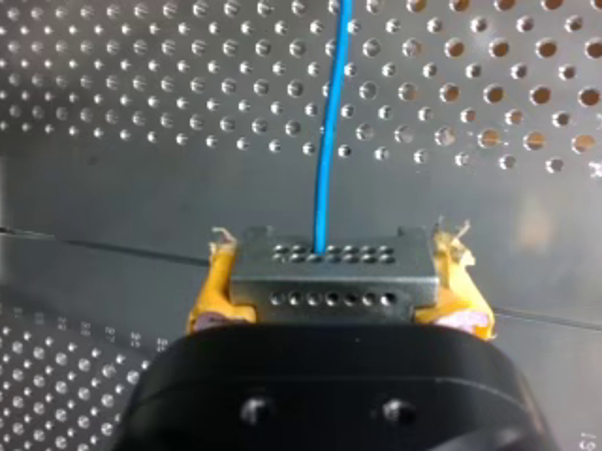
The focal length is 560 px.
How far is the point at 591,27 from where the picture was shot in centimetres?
23.6

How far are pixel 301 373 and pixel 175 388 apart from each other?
0.017m

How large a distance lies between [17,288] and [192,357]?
361 mm

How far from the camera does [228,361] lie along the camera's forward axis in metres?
0.081

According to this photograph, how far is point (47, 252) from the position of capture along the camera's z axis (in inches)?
15.02

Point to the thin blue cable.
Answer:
(328, 123)

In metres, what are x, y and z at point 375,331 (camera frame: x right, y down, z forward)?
(0.011, 0.016, 0.085)

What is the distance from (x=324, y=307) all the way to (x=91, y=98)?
0.935 ft

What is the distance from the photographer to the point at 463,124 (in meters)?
0.262

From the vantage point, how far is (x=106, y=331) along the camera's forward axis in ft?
1.206

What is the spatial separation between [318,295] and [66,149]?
297 millimetres

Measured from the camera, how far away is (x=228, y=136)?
0.316 m

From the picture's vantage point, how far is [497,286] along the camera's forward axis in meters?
0.263

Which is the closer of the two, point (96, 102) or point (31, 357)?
point (96, 102)

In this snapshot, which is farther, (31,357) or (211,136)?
(31,357)

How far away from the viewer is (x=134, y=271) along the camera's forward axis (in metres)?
0.353

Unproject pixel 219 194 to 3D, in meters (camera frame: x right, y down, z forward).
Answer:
(-0.046, -0.018, 0.322)

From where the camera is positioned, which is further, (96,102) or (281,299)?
(96,102)
